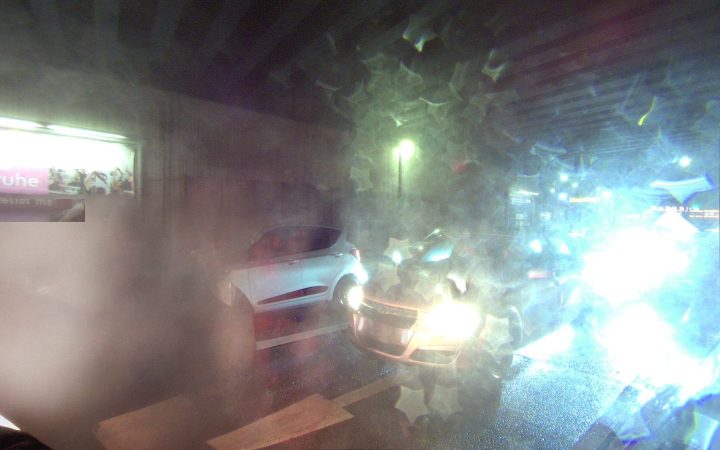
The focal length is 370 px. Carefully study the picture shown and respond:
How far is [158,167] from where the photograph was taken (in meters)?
10.1

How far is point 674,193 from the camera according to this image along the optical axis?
62.5 metres

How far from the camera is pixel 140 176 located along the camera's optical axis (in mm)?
9662

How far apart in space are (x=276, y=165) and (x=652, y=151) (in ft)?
65.2

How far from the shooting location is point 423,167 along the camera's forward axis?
58.5 feet

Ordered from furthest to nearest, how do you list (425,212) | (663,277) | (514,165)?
(514,165)
(425,212)
(663,277)

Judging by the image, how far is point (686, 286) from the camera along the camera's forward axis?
28.6 ft

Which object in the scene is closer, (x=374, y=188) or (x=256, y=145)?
(x=256, y=145)

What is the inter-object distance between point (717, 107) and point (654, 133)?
408 centimetres

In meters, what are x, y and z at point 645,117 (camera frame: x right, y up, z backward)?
(10.74, 3.68, -13.76)

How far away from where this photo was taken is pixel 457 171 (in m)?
19.8

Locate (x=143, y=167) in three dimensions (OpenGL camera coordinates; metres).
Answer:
(-5.58, 1.35, -9.81)

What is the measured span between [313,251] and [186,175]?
20.8ft

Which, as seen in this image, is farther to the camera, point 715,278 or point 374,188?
point 374,188

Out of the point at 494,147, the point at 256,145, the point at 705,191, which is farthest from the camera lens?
the point at 705,191

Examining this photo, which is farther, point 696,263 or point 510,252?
point 696,263

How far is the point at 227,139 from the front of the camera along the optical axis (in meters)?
11.3

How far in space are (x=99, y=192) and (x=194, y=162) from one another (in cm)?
248

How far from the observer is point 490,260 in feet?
16.7

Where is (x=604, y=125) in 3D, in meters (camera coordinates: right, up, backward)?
(9.98, 3.68, -14.90)

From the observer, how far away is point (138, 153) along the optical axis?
9.57 metres

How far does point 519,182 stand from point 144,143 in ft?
72.8

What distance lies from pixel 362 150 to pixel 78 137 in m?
9.29
